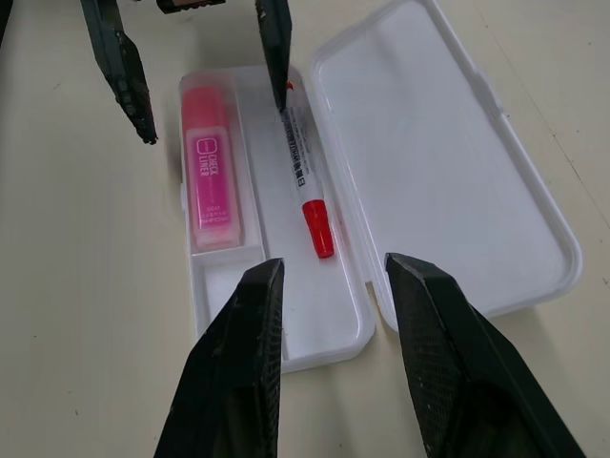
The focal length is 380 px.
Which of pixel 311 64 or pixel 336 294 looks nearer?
pixel 336 294

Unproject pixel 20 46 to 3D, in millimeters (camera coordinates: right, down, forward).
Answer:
(-199, -130, 265)

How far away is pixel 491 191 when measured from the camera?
17.5cm

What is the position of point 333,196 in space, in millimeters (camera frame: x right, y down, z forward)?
(19, -19, 221)

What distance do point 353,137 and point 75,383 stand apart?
0.194 meters

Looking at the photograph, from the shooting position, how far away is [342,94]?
0.786ft

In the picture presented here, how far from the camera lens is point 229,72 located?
26.5 cm

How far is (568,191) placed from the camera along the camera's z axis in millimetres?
247

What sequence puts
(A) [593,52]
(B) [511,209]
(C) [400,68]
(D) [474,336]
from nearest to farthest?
(D) [474,336], (B) [511,209], (C) [400,68], (A) [593,52]

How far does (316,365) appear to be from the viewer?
0.605 ft

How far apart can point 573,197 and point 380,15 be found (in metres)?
0.172

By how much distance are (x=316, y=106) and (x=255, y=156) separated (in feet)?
0.180

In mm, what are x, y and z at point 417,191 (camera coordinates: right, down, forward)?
(61, -20, 196)

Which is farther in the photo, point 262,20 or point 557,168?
point 557,168

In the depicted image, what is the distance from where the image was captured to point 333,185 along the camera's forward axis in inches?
8.82

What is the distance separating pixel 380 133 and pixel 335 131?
0.031 m

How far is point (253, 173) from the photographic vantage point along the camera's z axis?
0.754 feet

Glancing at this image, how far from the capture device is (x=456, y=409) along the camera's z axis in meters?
0.061

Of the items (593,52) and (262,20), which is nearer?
(262,20)

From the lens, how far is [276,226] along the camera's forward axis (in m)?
0.216

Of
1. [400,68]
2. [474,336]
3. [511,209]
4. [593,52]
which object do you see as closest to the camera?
[474,336]

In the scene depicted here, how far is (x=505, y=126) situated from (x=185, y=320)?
0.600 feet
